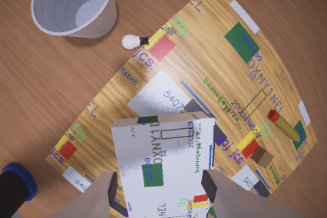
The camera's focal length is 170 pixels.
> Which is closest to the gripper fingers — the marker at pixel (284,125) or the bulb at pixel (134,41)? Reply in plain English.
The hand is nearer to either the marker at pixel (284,125) or the bulb at pixel (134,41), and that one is the bulb.
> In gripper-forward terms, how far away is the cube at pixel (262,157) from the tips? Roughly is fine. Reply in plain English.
Moving straight along its axis, the tool tip reaches the level of the cube at pixel (262,157) after 4 inches.
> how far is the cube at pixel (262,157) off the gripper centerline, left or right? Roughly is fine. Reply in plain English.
The lateral shift required before the jaws line up with the cube at pixel (262,157) is 7 inches right.
